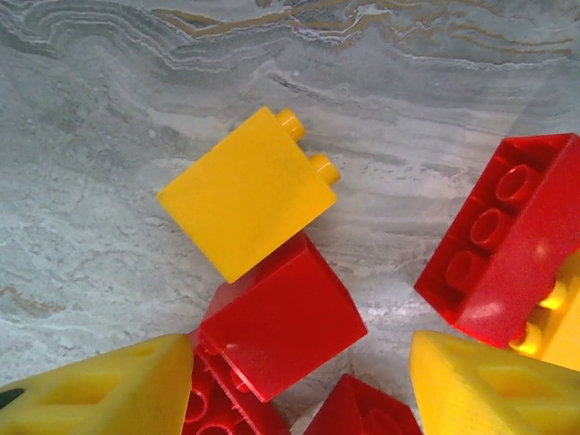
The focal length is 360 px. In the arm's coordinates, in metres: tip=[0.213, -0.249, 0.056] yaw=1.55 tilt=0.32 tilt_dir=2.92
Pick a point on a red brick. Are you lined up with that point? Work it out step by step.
Red brick: at (283, 313)
Where the gripper would land: (297, 334)
Gap right in the image: about -0.003 m
Gap up in the image: about 0.007 m
Image right, in the arm's axes = (cos(yaw), sin(yaw)) = (cos(1.55), sin(1.55)) = (0.021, 1.000)
Image up, in the arm's axes = (-sin(yaw), cos(yaw)) = (-1.000, 0.021)
Move = gap right * image right + gap up * image up = -0.003 * (0.021, 1.000) + 0.007 * (-1.000, 0.021) = (-0.007, -0.003) m
Target = tip + move = (0.213, -0.249) + (-0.007, -0.003) = (0.206, -0.252) m
Distance to move = sqrt((-0.007)^2 + (-0.003)^2) = 0.008 m
Lined up (within 0.02 m)? 0.008 < 0.02, so yes
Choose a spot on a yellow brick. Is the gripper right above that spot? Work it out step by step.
Yellow brick: at (245, 189)
Where the gripper would land: (297, 334)
Gap right in the image: about -0.013 m
Gap up in the image: about 0.043 m
Image right, in the arm's axes = (cos(yaw), sin(yaw)) = (cos(1.55), sin(1.55)) = (0.021, 1.000)
Image up, in the arm's axes = (-sin(yaw), cos(yaw)) = (-1.000, 0.021)
Move = gap right * image right + gap up * image up = -0.013 * (0.021, 1.000) + 0.043 * (-1.000, 0.021) = (-0.043, -0.012) m
Target = tip + move = (0.213, -0.249) + (-0.043, -0.012) = (0.170, -0.261) m
Distance to move = sqrt((-0.043)^2 + (-0.012)^2) = 0.045 m
Lined up (within 0.02 m)? 0.045 >= 0.02, so no
